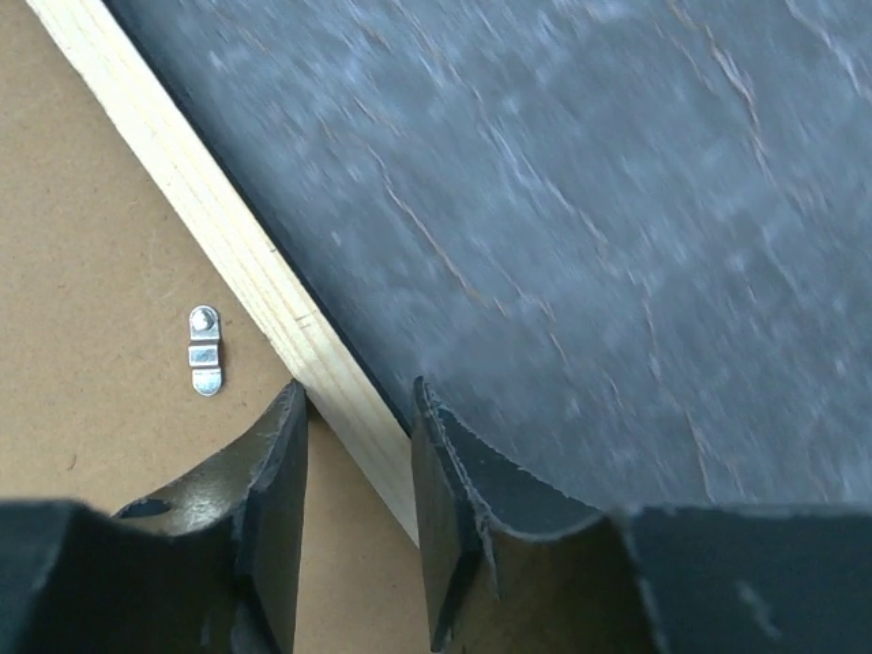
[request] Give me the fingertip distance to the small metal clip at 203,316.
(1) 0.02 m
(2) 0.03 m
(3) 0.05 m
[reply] 3
